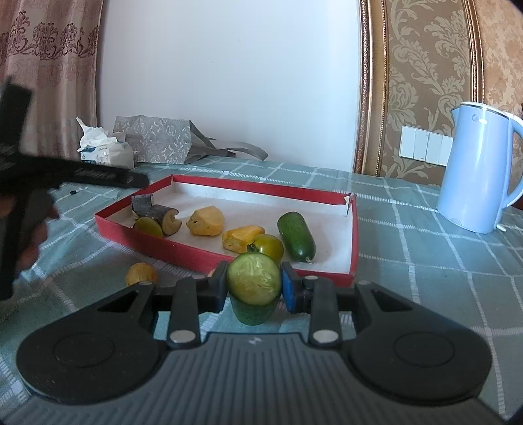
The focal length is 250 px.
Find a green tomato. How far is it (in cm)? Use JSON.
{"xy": [270, 247], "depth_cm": 23.4}
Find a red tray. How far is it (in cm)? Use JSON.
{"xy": [261, 190], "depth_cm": 38.5}
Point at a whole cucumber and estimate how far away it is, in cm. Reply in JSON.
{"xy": [296, 240], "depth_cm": 24.7}
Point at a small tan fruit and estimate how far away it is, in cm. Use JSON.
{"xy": [141, 274], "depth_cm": 19.8}
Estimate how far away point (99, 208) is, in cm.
36.9
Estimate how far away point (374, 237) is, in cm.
30.8
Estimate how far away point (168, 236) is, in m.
0.294
